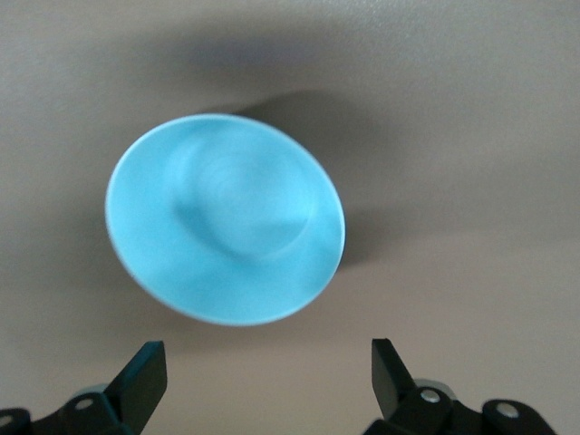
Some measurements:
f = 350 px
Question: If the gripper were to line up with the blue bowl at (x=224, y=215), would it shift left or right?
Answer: left

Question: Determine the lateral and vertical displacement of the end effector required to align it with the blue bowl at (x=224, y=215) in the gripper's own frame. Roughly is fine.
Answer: left 0.03 m; up 0.05 m

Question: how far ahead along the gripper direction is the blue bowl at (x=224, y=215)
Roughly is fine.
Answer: about 0.07 m

